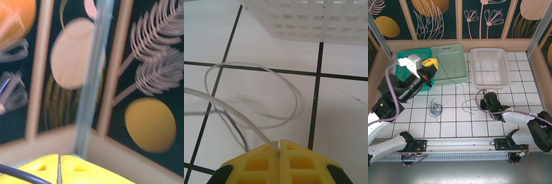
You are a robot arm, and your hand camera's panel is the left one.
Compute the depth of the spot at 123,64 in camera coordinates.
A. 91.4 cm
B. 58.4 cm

A

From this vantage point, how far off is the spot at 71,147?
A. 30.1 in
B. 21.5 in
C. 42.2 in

C

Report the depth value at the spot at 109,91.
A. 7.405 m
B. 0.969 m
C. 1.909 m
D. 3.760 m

B

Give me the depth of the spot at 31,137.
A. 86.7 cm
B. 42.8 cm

A

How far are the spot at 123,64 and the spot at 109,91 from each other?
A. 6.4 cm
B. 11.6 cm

B

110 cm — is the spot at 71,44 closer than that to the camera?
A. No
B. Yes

B

